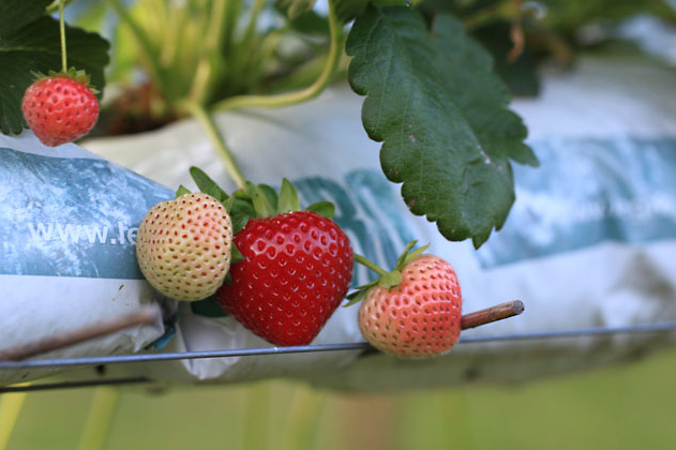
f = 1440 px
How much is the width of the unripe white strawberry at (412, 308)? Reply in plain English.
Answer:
It measures about 27 millimeters.
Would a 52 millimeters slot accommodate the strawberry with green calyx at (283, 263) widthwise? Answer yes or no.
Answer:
yes
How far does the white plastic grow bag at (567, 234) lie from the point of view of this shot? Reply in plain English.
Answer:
The camera is 478 millimeters from the white plastic grow bag at (567, 234).
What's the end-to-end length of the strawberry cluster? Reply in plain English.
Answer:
My estimate is 86 millimeters.
